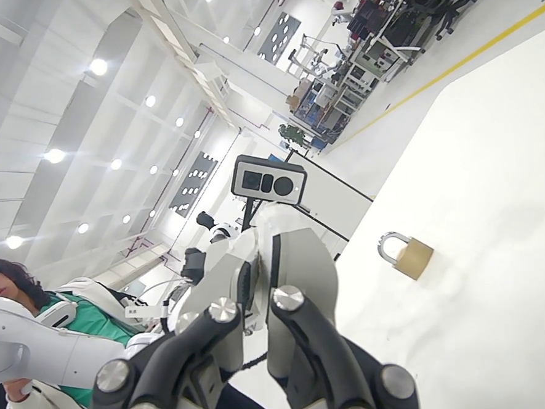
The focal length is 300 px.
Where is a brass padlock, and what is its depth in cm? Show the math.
Location: (412, 254)
Edges: (394, 268), (412, 237)
Apparent size = √((412 − 394)² + (268 − 237)²) = 36 px
Physical size ≈ 4.2 cm
Distance = focal length × physical size ÷ apparent size = 300 × 4.2 ÷ 36 = 35.0 cm
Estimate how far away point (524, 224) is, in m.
0.246
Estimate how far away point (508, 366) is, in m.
0.193
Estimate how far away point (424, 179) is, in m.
0.476
